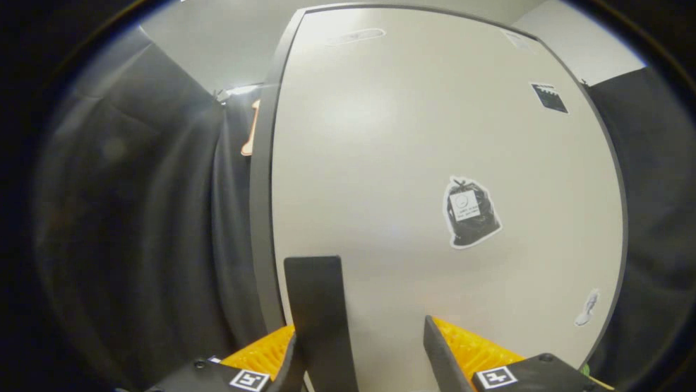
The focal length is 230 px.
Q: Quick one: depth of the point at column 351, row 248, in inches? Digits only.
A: 5.6
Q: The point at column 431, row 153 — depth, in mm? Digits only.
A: 149
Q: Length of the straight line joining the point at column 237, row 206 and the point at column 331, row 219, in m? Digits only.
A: 0.644
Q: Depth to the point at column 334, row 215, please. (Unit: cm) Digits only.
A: 14.7
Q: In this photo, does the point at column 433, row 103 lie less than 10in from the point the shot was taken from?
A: Yep.
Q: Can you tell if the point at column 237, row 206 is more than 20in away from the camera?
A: Yep.
